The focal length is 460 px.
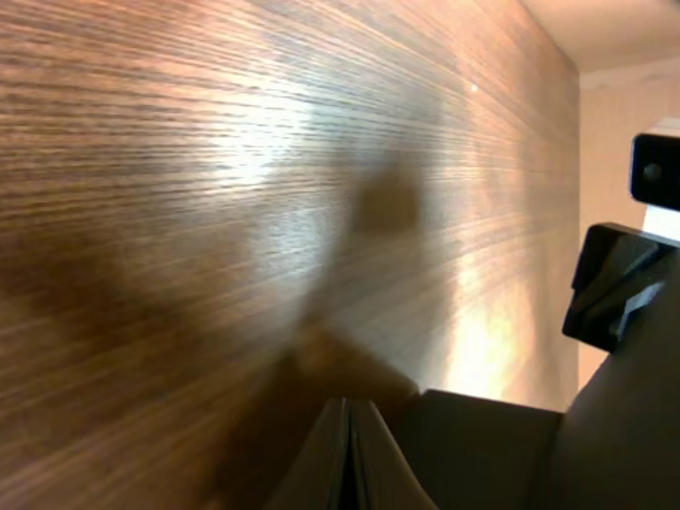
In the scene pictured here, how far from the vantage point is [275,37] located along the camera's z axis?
0.572ft

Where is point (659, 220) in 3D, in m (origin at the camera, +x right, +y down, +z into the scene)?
(0.176, -0.019, 0.247)

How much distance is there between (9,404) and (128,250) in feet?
0.15

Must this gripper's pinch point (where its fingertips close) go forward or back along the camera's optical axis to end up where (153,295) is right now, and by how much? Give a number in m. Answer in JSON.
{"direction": "forward", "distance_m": 0.041}

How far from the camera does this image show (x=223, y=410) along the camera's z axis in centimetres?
15.8

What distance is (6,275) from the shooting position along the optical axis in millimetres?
106

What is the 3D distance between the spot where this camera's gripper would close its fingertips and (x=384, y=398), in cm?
16.2

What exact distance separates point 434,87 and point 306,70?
0.13 meters

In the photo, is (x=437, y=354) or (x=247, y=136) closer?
(x=247, y=136)

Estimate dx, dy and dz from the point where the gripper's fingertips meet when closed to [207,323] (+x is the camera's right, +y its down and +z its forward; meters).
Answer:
(-0.045, -0.011, 0.057)

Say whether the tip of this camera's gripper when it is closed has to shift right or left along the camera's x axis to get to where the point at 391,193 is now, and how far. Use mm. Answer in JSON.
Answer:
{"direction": "right", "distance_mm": 26}

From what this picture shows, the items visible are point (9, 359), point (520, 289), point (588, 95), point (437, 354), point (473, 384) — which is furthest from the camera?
point (588, 95)

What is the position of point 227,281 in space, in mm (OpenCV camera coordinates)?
(-38, 9, 158)

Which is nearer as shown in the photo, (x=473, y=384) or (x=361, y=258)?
(x=361, y=258)

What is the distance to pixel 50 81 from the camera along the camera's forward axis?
112 millimetres

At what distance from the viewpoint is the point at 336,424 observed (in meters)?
0.08

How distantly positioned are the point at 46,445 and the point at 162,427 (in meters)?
0.03

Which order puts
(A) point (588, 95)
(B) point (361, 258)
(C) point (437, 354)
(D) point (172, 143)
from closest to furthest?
(D) point (172, 143) < (B) point (361, 258) < (C) point (437, 354) < (A) point (588, 95)

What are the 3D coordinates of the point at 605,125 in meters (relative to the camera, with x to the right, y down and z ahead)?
(0.471, -0.230, 0.796)

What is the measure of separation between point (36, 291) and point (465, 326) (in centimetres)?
29.5

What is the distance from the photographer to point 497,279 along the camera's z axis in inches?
16.37

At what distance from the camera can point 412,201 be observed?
27.1cm

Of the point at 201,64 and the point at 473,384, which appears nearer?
the point at 201,64

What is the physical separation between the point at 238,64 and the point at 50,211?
8.1 cm

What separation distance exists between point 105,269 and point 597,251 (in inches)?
9.88

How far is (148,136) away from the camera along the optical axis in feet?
0.44

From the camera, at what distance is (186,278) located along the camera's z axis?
14.5 centimetres
